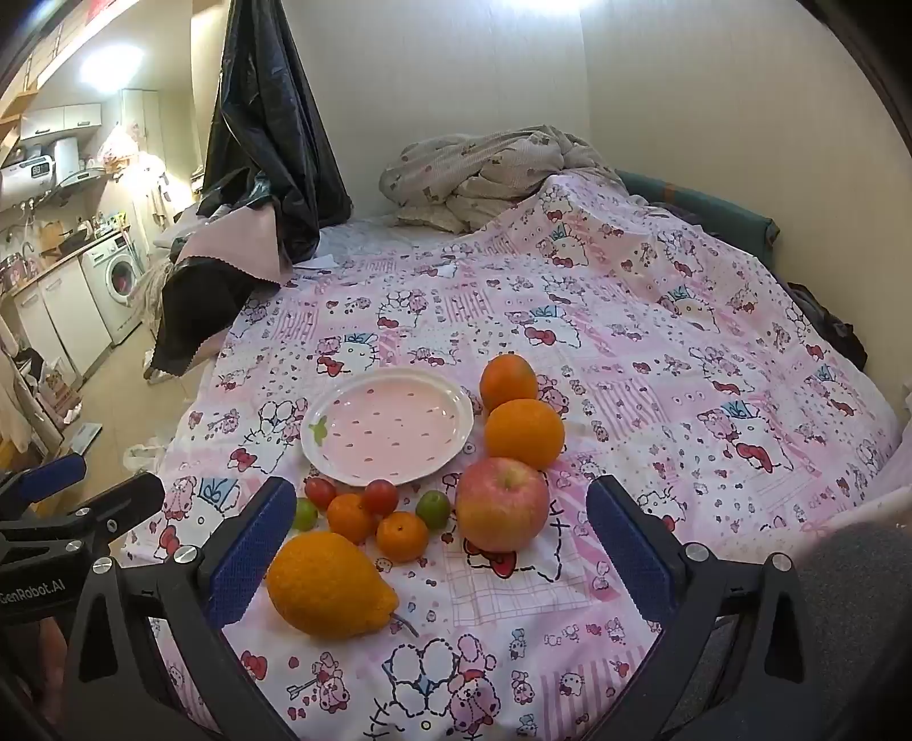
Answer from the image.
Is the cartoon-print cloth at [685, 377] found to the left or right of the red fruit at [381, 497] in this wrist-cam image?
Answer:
right
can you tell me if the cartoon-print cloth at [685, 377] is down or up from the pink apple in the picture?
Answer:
up
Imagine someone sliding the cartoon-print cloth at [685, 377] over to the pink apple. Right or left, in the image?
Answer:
left
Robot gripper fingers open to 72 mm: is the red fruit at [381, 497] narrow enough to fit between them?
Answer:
yes
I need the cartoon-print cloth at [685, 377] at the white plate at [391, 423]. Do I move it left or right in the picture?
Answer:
left
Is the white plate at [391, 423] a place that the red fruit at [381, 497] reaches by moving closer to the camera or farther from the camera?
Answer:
farther
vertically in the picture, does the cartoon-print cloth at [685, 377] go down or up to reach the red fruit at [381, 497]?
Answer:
down
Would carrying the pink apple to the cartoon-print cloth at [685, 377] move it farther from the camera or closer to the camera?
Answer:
farther
